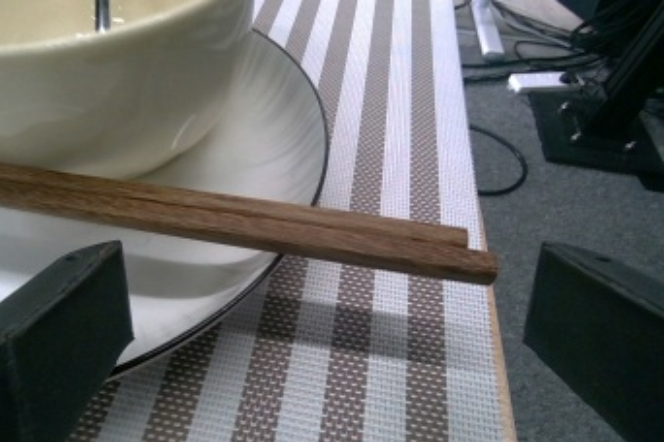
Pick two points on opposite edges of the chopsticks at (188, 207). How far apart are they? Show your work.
Real size ≈ 1.3 cm
Endpoints: (184, 236), (191, 190)
Size in pixels = √((191 - 184)² + (236 - 190)²) = 47 px
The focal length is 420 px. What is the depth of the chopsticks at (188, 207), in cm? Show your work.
Distance from the camera = focal length × real size / size in pixels = 420 × 1.3 / 47 = 11.6 cm
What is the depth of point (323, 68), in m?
0.22
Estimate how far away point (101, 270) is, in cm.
7.7
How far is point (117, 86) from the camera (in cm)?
9.9
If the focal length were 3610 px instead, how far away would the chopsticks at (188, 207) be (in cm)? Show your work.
Distance from the camera = focal length × real size / size in pixels = 3610 × 1.3 / 47 = 99.9 cm
